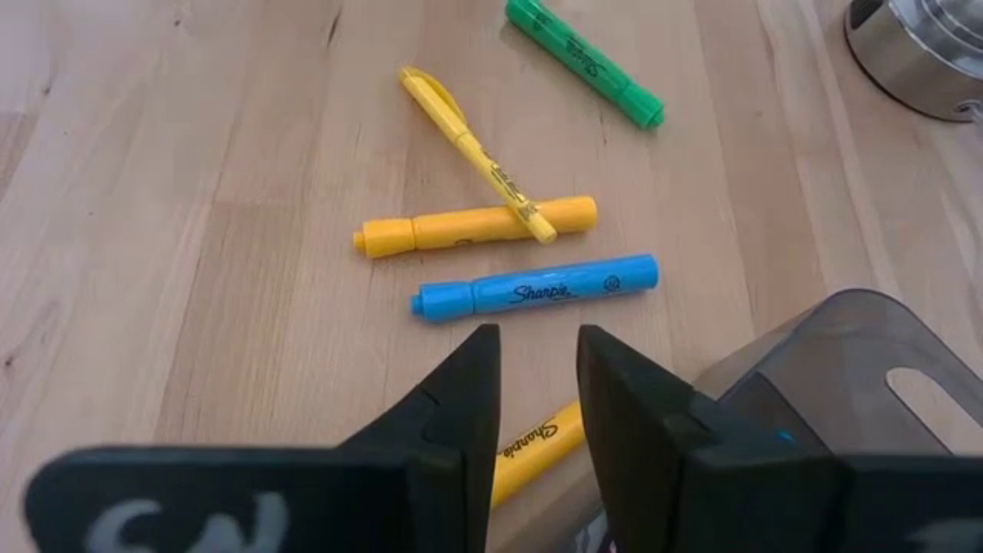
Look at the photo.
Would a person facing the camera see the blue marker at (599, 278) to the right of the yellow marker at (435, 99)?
no
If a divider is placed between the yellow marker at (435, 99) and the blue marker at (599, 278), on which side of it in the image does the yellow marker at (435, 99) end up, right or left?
left
